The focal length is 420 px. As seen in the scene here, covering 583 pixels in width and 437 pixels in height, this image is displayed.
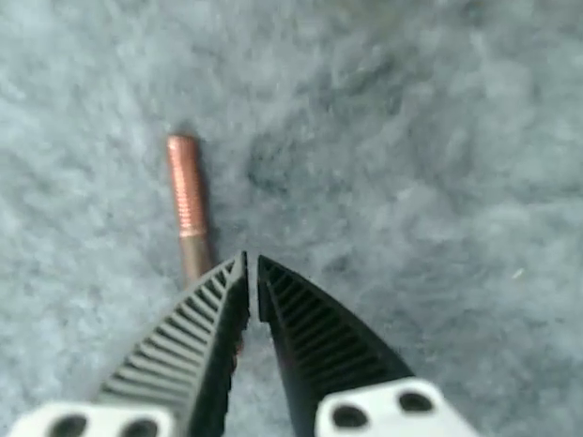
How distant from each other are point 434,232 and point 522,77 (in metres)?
0.051

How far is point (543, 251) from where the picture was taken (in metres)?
0.130

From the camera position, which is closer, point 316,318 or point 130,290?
point 316,318

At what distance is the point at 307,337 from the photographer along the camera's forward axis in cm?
9.5

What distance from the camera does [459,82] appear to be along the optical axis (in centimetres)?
12.4

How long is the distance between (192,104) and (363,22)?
0.056 m

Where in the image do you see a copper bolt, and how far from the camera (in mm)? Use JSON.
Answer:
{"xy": [187, 199], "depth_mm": 126}

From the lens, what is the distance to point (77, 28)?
0.420ft

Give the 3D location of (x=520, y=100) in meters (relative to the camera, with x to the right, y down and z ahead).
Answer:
(0.067, -0.035, 0.124)

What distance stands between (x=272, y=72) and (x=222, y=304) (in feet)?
0.227

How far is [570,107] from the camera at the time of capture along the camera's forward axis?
0.407ft

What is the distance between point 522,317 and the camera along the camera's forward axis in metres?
0.134

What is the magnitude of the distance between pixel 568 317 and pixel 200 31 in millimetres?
144

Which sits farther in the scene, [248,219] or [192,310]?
[248,219]

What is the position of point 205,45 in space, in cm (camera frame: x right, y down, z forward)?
(-2.6, -5.1, 12.6)

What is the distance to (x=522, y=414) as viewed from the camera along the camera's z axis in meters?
0.139

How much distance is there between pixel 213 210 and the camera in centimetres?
13.2
